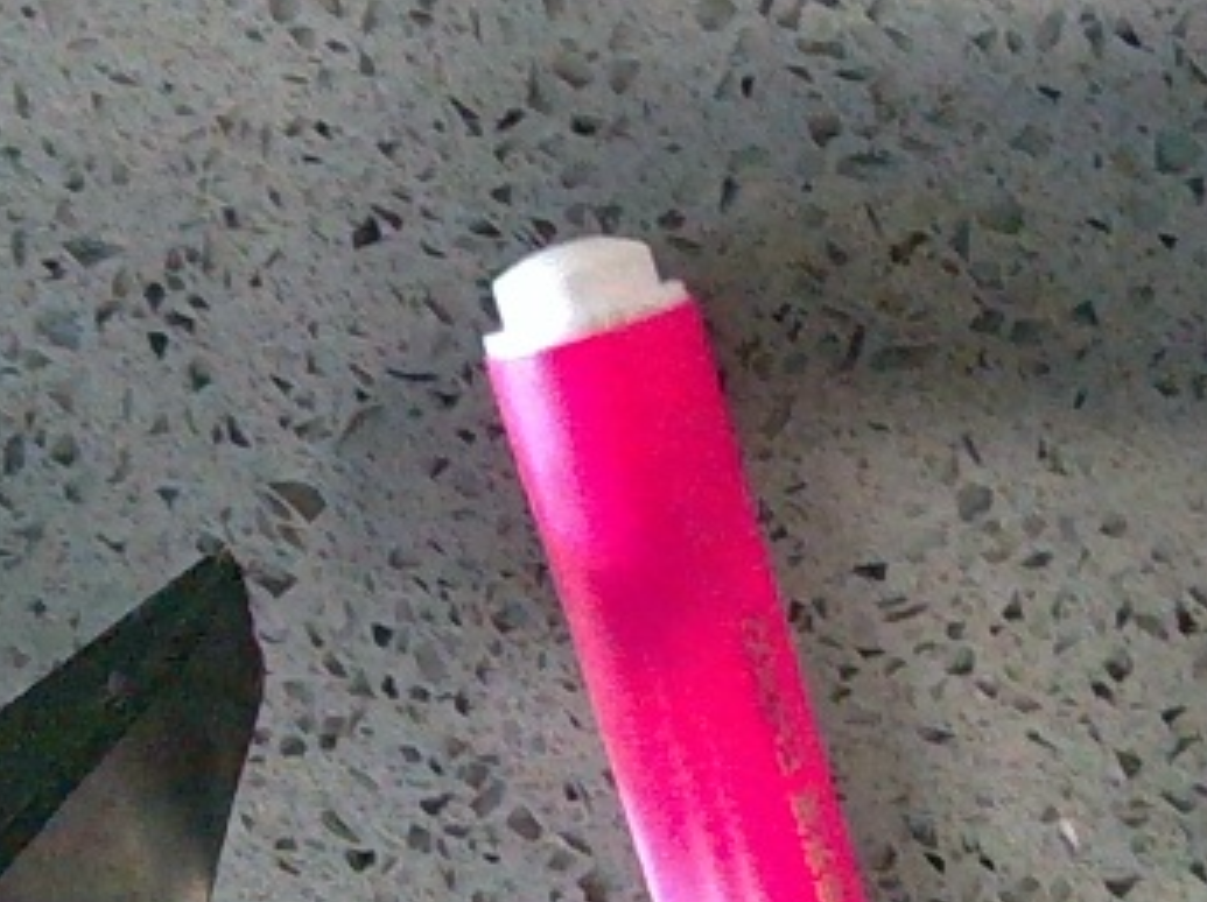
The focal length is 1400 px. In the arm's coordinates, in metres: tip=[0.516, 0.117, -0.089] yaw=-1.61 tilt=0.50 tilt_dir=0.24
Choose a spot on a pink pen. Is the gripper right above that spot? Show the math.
Pink pen: pixel (603, 372)
Where the gripper would land: (796, 605)
Offset right in the image ≈ -0.013 m
Offset up in the image ≈ 0.018 m
Image right, in the arm's axes = (cos(yaw), sin(yaw)) = (cos(-1.61), sin(-1.61)) = (-0.039, -0.999)
Image up, in the arm's axes = (-sin(yaw), cos(yaw)) = (0.999, -0.039)
Move = offset right * image right + offset up * image up = -0.013 * (-0.039, -0.999) + 0.018 * (0.999, -0.039) = (0.018, 0.012) m
Target = tip + move = (0.516, 0.117) + (0.018, 0.012) = (0.534, 0.129) m
Distance to move = sqrt(0.018^2 + 0.012^2) = 0.022 m
Lined up (within 0.02 m)? 0.022 >= 0.02, so no
